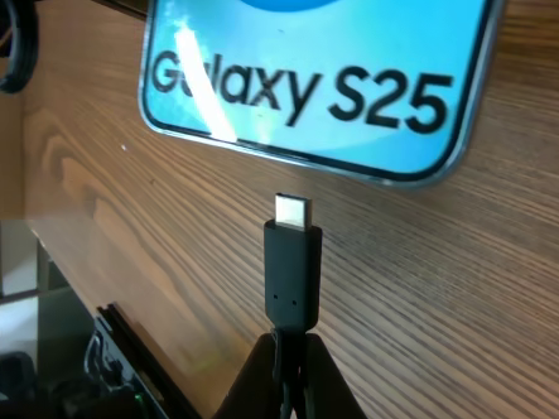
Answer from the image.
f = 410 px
[request] how far apart the point at [409, 410] and the point at [183, 295]
(Unit: cm)
[reply] 22.9
[request] How far do you reckon the point at [53, 376] is from the point at [34, 131]? (Unit: cm)
[reply] 234.7
[request] Please compute the straight-line distance between the point at [183, 91] and the point at [131, 324]. (Unit: cm)
[reply] 44.9
[request] How far away from the viewer does the point at [34, 131] sit? (Unit: cm)
[reply] 67.1
[request] Is it the point at [183, 91] or the point at [53, 376] that's closer to the camera?
[reply] point at [183, 91]
[request] Which has more distance from the camera: the point at [399, 153] or the point at [131, 324]?
[reply] point at [131, 324]
[request] Would you say the point at [183, 295] is behind the point at [409, 410], depth-wise, from the camera's view? Reply YES or NO.
[reply] YES.
